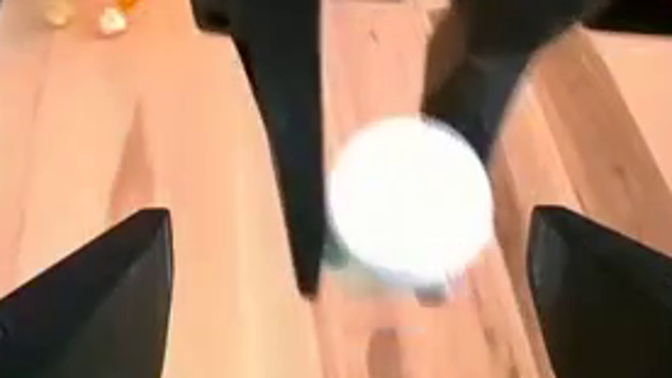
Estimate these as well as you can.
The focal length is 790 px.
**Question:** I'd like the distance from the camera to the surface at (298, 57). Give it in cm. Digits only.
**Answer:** 16.6

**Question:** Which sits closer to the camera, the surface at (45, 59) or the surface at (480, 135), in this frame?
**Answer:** surface at (480, 135)

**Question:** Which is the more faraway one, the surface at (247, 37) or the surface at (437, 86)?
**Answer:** surface at (437, 86)

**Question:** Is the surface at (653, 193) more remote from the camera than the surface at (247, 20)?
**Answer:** yes

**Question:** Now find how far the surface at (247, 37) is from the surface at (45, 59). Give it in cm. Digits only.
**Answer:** 42.4

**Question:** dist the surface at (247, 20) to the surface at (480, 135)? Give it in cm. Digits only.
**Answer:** 6.0

